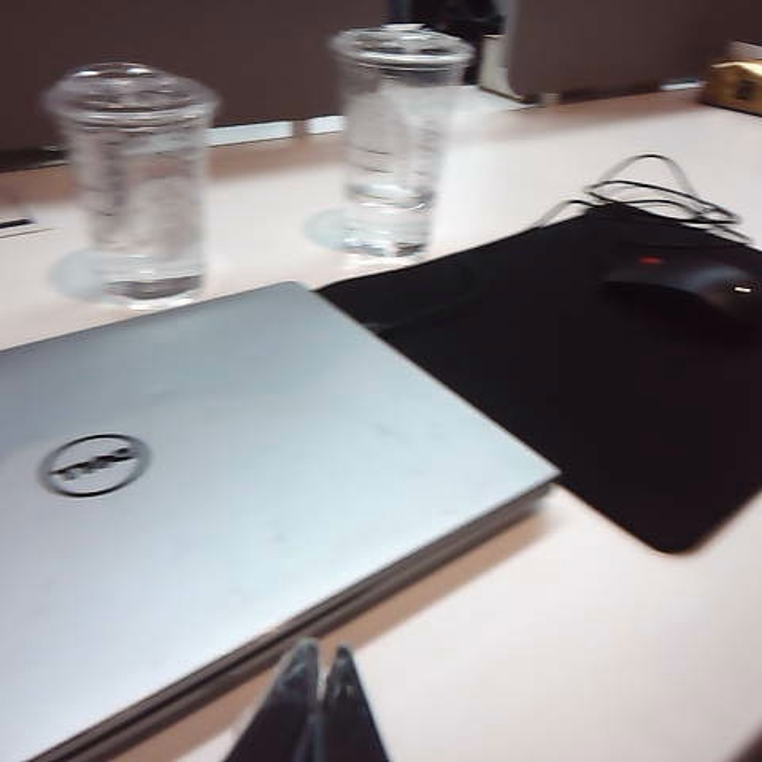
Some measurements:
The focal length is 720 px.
Suppose the photo fades out column by column, beginning on the right. Is the laptop gone before the middle of the picture? -> no
If the image were displayed upside down on a monitor, which of the cup or the laptop would a viewer see further down the screen? -> the cup
